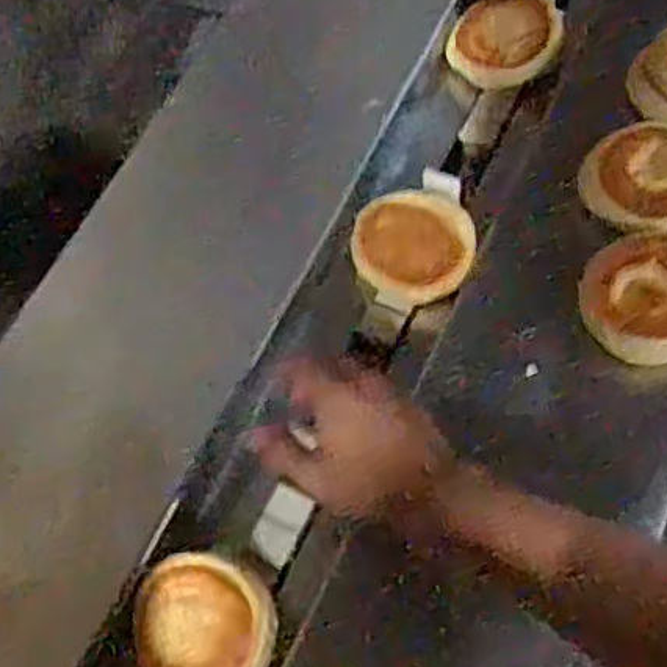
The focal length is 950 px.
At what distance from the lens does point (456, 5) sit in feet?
2.520

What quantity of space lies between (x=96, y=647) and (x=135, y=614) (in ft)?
0.090

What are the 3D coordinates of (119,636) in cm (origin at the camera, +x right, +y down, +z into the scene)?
(-12.3, 17.5, 55.7)

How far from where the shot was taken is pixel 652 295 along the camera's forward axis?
566 mm

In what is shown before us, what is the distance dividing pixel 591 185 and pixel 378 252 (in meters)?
0.152

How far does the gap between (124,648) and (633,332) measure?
0.352 metres

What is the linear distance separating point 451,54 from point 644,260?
279 millimetres

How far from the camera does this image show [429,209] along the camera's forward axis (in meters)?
0.646

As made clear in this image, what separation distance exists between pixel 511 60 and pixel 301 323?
0.287 m

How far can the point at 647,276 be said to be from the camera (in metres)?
0.568

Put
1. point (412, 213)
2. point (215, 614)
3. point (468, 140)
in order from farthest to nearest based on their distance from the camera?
point (468, 140) > point (412, 213) > point (215, 614)

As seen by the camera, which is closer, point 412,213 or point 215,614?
point 215,614

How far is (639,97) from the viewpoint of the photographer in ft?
2.201

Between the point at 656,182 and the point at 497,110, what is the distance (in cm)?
17.4

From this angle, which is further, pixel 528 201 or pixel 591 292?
pixel 528 201

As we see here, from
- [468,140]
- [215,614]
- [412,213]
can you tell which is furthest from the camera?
[468,140]

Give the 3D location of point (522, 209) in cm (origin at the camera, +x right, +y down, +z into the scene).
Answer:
(13.5, -8.9, 67.2)

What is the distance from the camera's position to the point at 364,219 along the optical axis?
66.7cm

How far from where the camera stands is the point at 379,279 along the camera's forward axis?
26.05 inches

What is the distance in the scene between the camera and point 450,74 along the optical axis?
75.8 cm

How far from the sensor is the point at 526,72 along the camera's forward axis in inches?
28.94

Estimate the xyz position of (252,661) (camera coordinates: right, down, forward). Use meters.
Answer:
(-0.045, 0.184, 0.539)

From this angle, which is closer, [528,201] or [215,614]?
[215,614]
